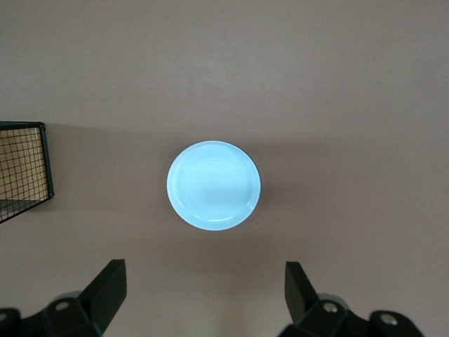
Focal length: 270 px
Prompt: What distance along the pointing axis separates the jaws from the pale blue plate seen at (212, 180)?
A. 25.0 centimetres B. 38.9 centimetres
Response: B.

